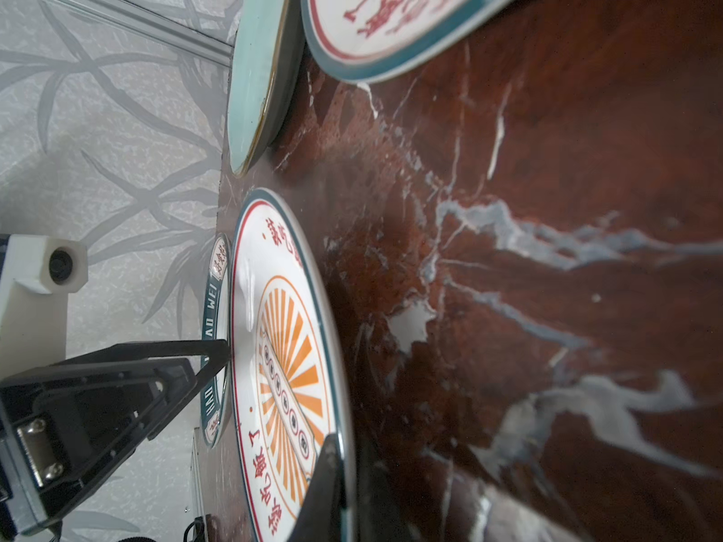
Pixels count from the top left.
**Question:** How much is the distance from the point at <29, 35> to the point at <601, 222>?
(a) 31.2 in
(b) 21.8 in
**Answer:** (a) 31.2 in

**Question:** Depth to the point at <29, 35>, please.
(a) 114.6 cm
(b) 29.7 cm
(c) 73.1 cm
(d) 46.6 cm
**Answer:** (d) 46.6 cm

